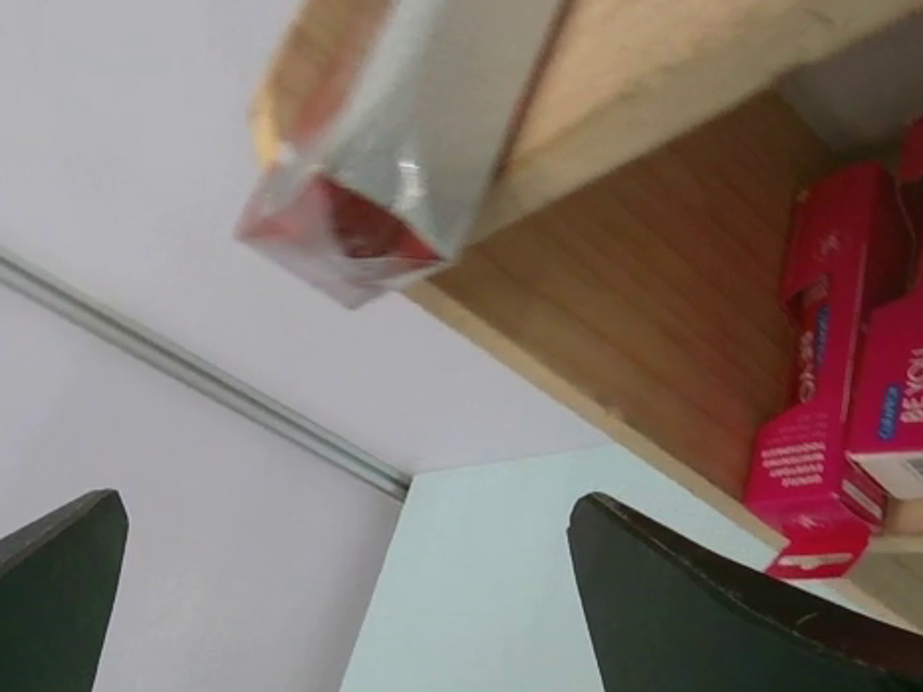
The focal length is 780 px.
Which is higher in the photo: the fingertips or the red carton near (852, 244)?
the red carton near (852, 244)

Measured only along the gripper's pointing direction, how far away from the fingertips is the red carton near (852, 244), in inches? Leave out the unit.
6.6

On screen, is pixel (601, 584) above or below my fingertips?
below

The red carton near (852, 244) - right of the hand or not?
yes

